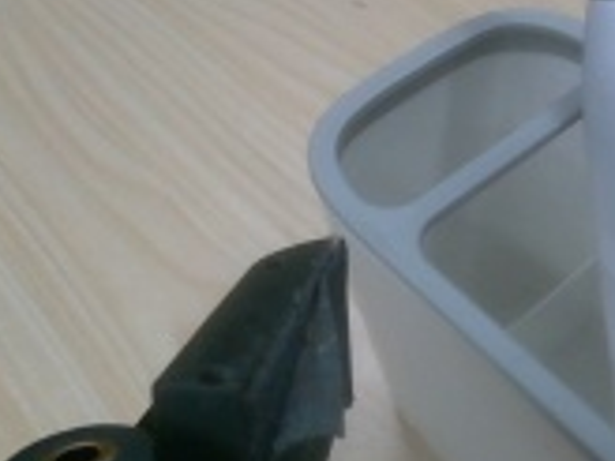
(1) Hey, which is nearer the camera, the point at (144, 286) or the point at (399, 354)?
Solution: point at (399, 354)
(2) Let me know whether the point at (365, 436) is farther from the camera than 0.16 m. True or false?
Solution: true
(3) Distance from the point at (391, 301) to the point at (211, 13)? [m] Just the number.
Solution: 0.257
(4) Depth to the point at (391, 301), please. [m] Just the number.
Solution: 0.169
(5) Find the distance between the point at (500, 249) and the camera. [m] Just the number.
Solution: 0.198
